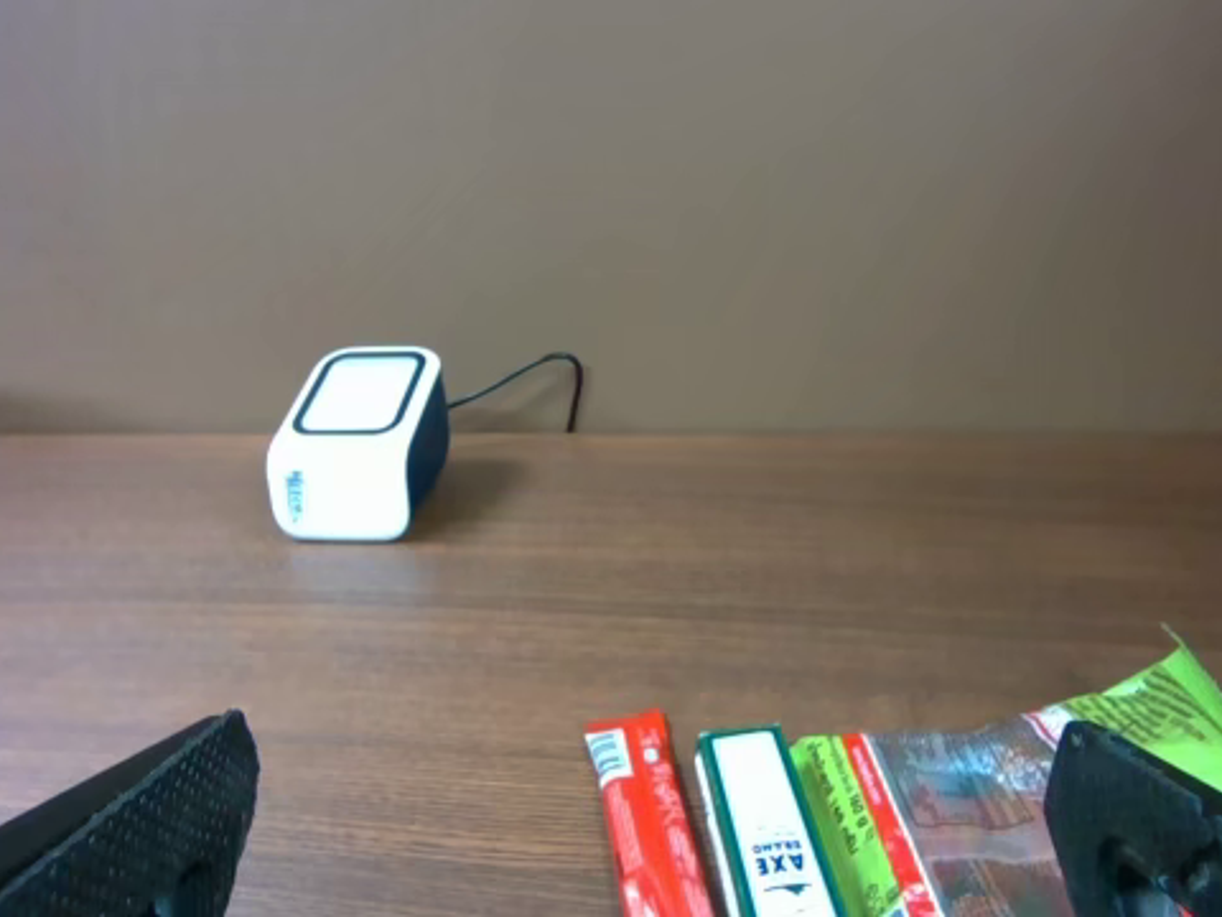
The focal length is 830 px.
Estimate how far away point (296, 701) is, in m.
0.380
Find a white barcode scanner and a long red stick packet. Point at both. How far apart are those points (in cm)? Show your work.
White barcode scanner: pixel (362, 441), depth ≈ 49.4 cm
Long red stick packet: pixel (627, 742), depth ≈ 34.0 cm
Difference across the image ≈ 20.6 cm
Depth difference = 49.4 - 34.0 = 15.4 cm
Distance = sqrt(difference across the image^2 + depth difference^2) = sqrt(20.6^2 + 15.4^2) = 25.7 cm
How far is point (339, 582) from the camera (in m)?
0.470
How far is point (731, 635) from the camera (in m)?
0.410
